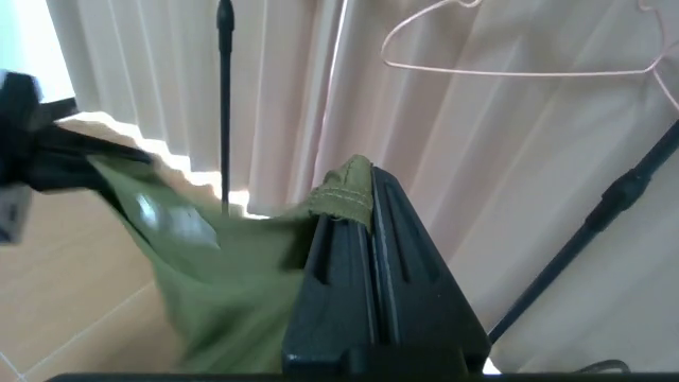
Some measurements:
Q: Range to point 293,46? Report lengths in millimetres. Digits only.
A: 857
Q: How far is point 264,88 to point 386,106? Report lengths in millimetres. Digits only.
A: 375
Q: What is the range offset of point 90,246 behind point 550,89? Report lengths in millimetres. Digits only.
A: 498
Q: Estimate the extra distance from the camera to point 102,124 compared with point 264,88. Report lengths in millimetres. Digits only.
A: 523
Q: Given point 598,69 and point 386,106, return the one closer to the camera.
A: point 598,69
